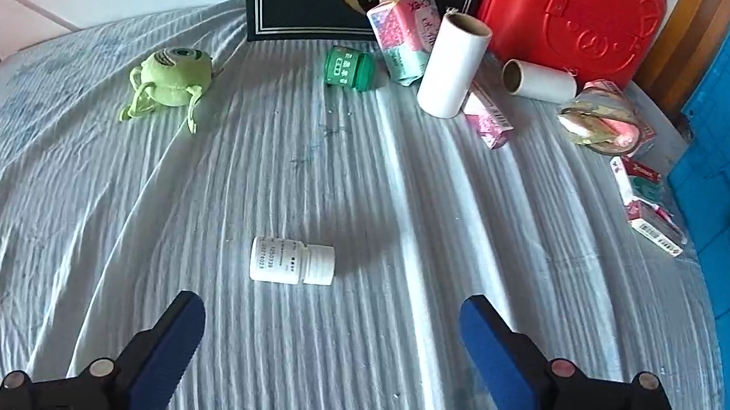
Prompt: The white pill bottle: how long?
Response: About 0.051 metres.

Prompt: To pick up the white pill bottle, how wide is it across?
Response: Approximately 0.026 metres.

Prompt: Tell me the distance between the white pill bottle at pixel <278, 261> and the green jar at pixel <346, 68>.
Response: Approximately 0.197 metres.

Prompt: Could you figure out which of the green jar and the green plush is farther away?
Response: Farther: the green jar

